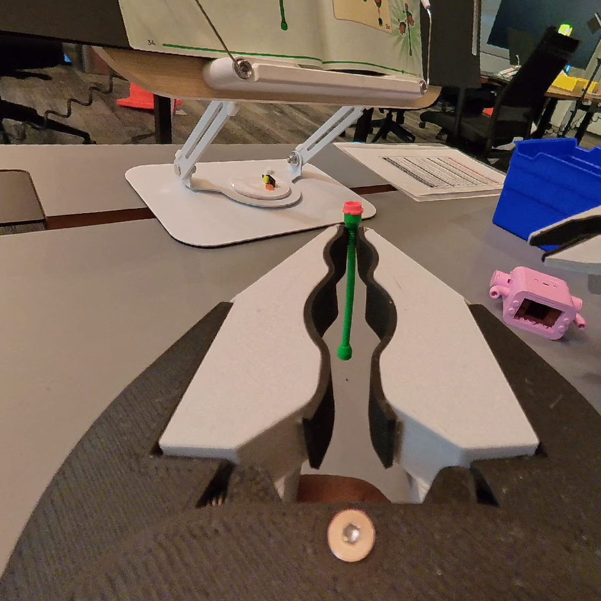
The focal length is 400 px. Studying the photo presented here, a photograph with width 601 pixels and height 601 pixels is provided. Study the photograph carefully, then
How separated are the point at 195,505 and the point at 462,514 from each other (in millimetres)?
37

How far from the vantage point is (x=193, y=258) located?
1.044ft

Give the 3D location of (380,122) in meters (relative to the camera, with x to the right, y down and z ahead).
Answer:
(0.645, -1.438, 2.970)

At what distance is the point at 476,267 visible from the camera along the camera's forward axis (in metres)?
0.375

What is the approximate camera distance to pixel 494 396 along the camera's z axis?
0.230 feet

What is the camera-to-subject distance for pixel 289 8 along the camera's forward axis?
253 mm

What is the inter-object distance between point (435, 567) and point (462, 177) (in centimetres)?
64.8

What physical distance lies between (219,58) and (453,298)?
0.222m

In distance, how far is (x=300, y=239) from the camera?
36.6 cm

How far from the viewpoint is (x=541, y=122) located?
11.445ft

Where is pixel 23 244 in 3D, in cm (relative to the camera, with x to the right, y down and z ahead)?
(-18.7, -4.2, 30.3)

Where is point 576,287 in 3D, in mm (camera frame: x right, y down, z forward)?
(288, -14, 373)

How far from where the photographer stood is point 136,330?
0.831ft

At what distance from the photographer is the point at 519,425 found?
2.57 inches

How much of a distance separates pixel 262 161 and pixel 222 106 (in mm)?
193

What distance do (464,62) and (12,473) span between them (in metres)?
0.488

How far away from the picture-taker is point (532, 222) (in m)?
0.427

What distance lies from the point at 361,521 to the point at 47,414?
0.643 ft
